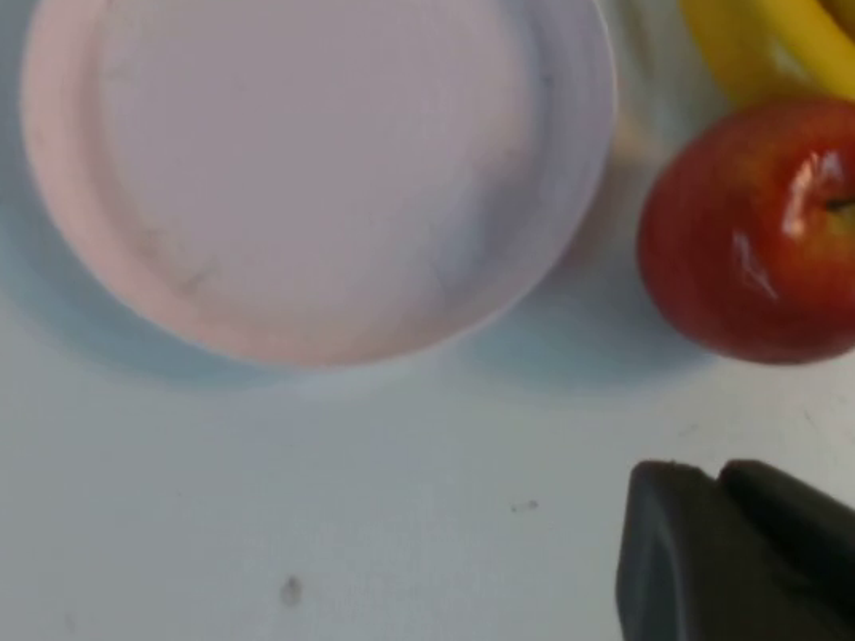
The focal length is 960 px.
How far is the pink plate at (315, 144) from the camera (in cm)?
30.8
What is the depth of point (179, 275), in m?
0.308
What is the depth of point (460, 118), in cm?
32.9
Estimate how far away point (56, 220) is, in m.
0.294
